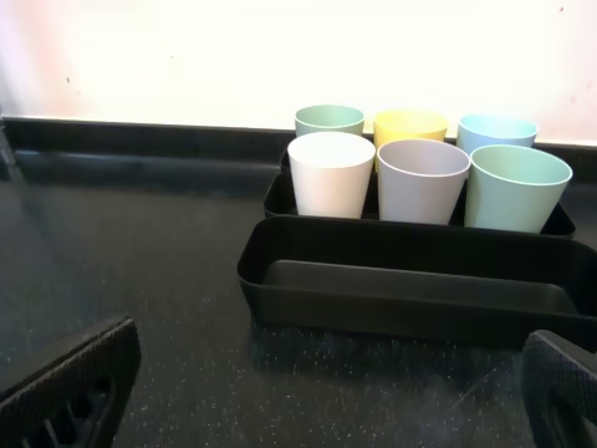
0.12 m — is the point at (x=258, y=418) closer than that to the camera? Yes or no?
Answer: No
How far does the point at (x=30, y=400) lie from the point of view of this shot in m? Number only.
Answer: 0.07
Where along the depth axis is the black tray at pixel (x=429, y=311), counting from the camera in m? Number only.
Answer: 0.26
